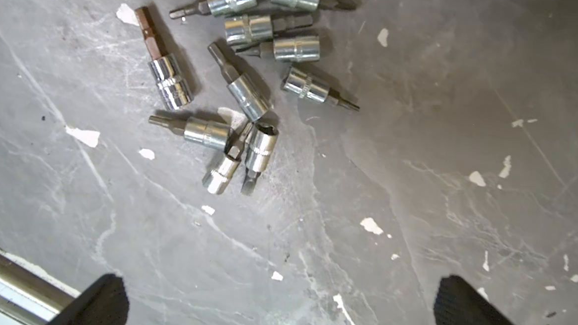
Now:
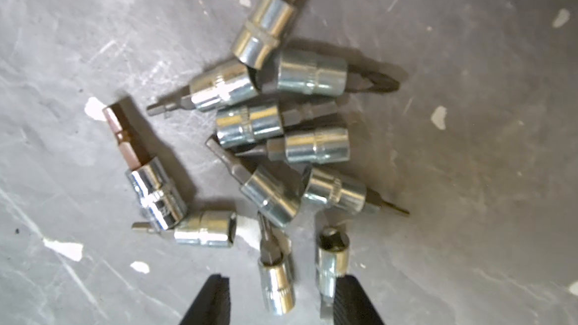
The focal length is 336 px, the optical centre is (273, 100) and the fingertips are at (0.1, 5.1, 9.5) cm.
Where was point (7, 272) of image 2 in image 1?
[29, 156]
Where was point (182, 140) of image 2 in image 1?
[192, 44]
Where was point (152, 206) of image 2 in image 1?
[166, 89]
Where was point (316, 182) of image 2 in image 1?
[293, 76]
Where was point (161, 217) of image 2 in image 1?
[172, 99]
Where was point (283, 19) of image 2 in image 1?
out of view
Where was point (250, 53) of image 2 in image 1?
out of view
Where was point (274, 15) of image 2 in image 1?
out of view
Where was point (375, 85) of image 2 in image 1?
[340, 4]
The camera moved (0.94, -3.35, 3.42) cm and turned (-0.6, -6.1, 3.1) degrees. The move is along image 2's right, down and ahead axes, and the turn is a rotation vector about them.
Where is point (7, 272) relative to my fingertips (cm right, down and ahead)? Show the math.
In image 1: (29, 156)
Lens distortion: small
Without the rotation = (29, 156) rotated by (0.6, 6.1, -3.1) degrees = (83, 160)
Disparity in y = 160 − 272 = -112 px
Pixels from centre = 160 − 100 = 60 px
Depth = (focal length × move down − pixels from centre × move ahead) / disparity = (336 × (-3.35) − 60 × 3.42) / (-112) = (-1125.6 − 205.2) / (-112) = -1330.8 / (-112) = 11.9 cm
Right of the camera ≈ -9.5 cm
Down from the camera ≈ 5.7 cm
From the fingertips = (right, down, depth) − fingertips = (-9.5, 5.7, 11.9) − (0.1, 5.1, 9.5) = (-9.6, 0.6, 2.4) cm
Between the fingers? no
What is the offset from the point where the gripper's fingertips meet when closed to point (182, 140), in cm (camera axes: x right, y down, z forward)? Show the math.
In image 1: (192, 44)
Lens distortion: small
Without the rotation = (192, 44) rotated by (0.6, 6.1, -3.1) degrees = (226, 45)
Disparity in y = 45 − 140 = -95 px
Pixels from centre = 45 − 100 = -55 px
Depth = (focal length × move down − pixels from centre × move ahead) / disparity = (336 × (-3.35) − (-55) × 3.42) / (-95) = (-1125.6 − (-188.1)) / (-95) = -937.5 / (-95) = 9.9 cm
Right of the camera = (x − centre x) × depth / focal length = (182 − 273) × 9.9 / 336 = -2.7 cm
Down from the camera = (y − centre y) × depth / focal length = (140 − 100) × 9.9 / 336 = 1.2 cm
From the fingertips = (right, down, depth) − fingertips = (-2.7, 1.2, 9.9) − (0.1, 5.1, 9.5) = (-2.8, -3.9, 0.4) cm
Between the fingers? no
